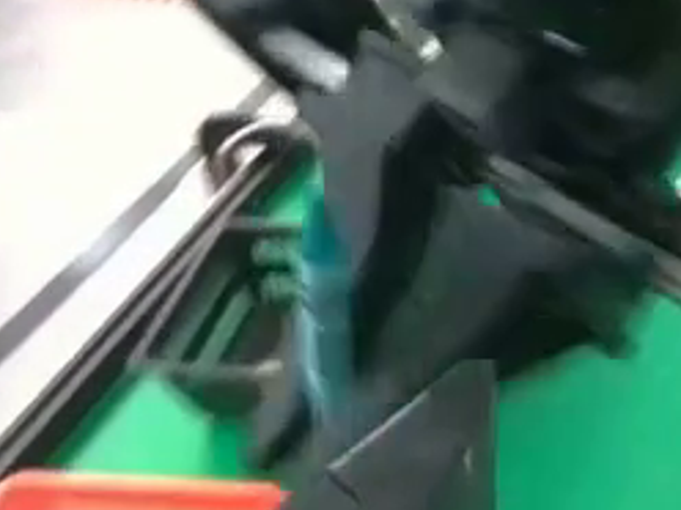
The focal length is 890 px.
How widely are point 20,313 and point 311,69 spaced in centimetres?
196.9

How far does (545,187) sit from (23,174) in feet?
8.234

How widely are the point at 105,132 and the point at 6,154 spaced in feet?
0.856

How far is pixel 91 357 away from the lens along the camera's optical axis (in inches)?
20.64

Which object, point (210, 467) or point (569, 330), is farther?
point (210, 467)

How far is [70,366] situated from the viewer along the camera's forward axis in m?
0.520

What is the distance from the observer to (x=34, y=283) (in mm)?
2139

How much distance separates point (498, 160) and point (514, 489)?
27.4 centimetres

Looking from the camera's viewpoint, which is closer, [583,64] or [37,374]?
[583,64]

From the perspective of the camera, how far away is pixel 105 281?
6.876 ft

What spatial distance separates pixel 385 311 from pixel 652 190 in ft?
0.203

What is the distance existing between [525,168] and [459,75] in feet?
0.075

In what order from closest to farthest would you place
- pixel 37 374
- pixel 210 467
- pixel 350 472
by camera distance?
pixel 350 472 → pixel 210 467 → pixel 37 374

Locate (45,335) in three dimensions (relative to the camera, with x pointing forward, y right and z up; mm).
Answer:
(1986, -586, -165)

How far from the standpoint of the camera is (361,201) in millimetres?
184

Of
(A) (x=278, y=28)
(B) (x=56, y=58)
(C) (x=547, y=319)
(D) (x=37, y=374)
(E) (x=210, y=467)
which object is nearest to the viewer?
(C) (x=547, y=319)

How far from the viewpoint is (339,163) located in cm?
18.7

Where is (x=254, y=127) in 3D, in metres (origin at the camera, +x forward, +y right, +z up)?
(0.649, -0.057, 0.090)

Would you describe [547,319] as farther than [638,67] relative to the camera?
Yes

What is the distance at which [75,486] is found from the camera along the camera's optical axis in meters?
0.398

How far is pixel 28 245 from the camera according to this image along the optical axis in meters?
2.261

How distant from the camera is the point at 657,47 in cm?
15.1

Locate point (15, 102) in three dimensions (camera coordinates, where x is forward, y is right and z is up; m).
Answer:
(2.841, -0.923, 0.447)
